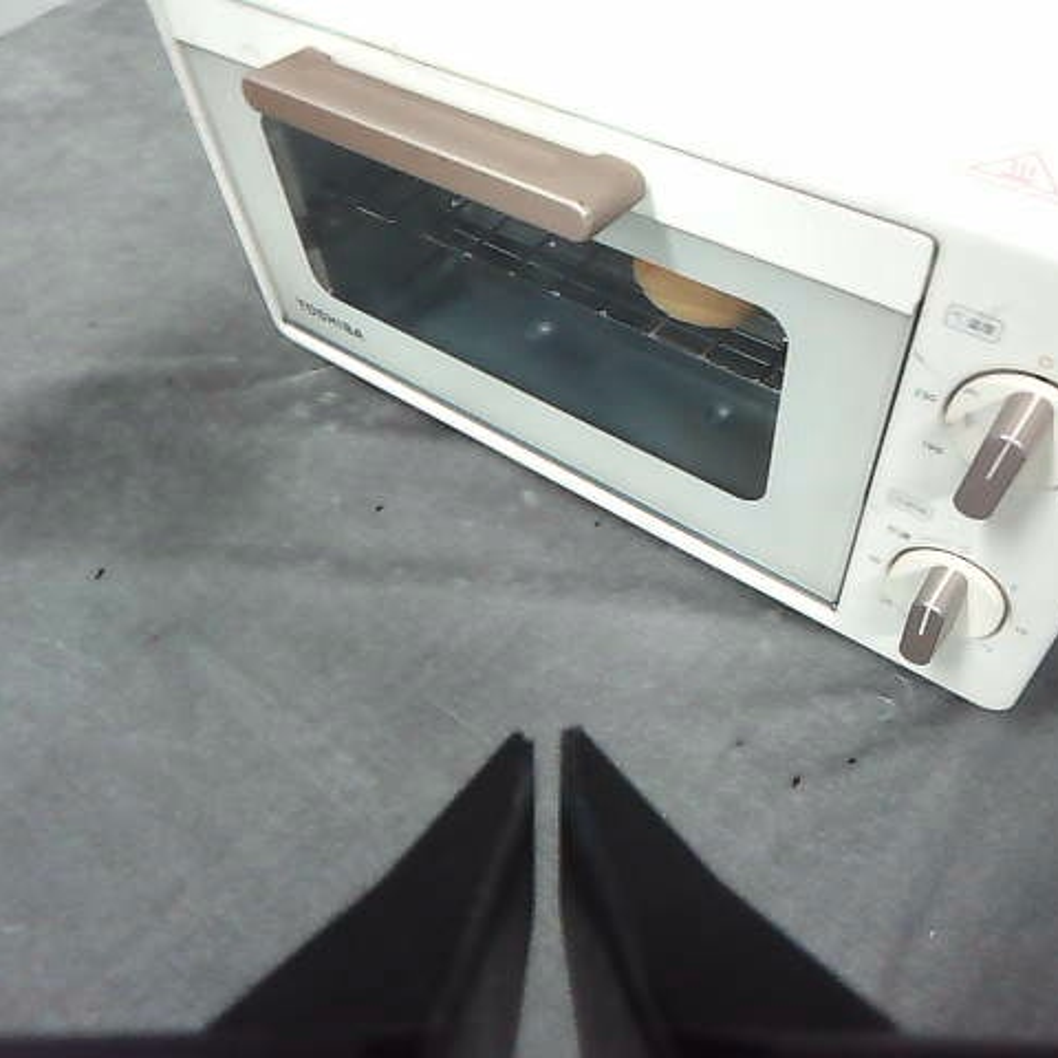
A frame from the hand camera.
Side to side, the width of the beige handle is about 2.4 cm.
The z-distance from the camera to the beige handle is 26.4 cm.
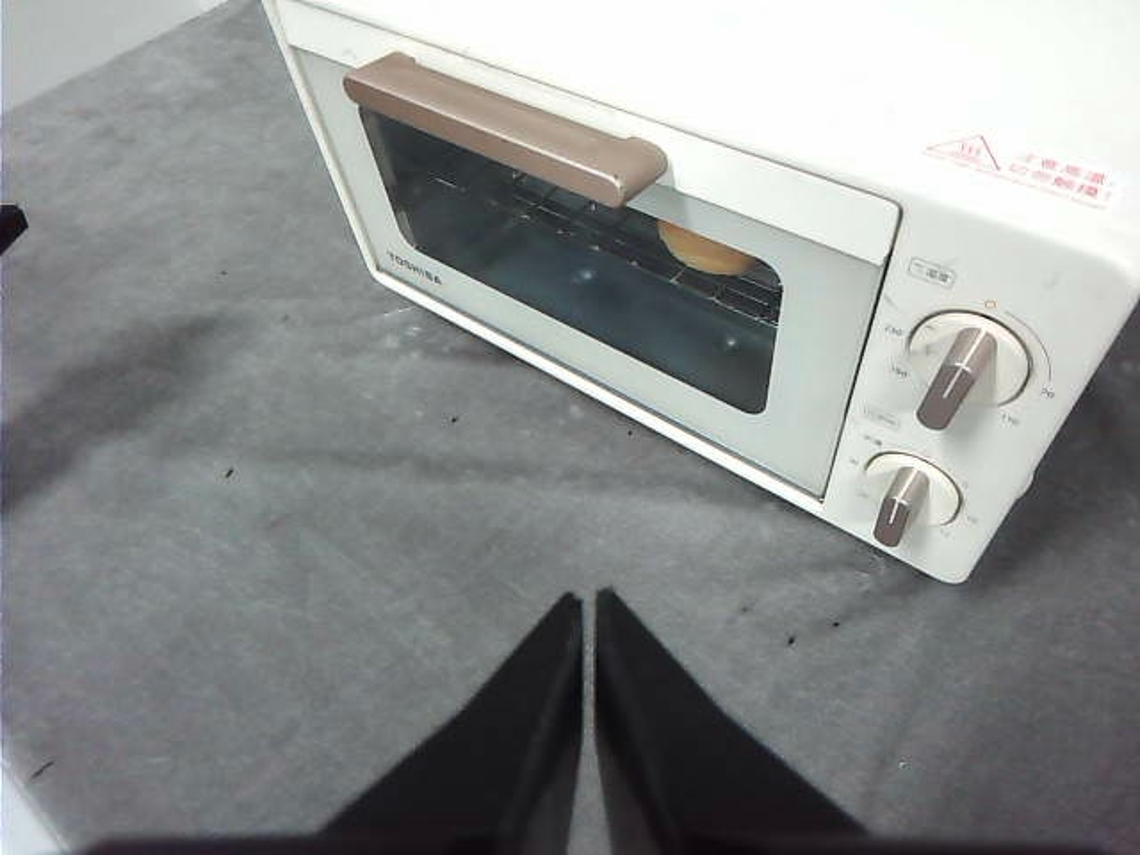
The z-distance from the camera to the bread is 32.7 cm.
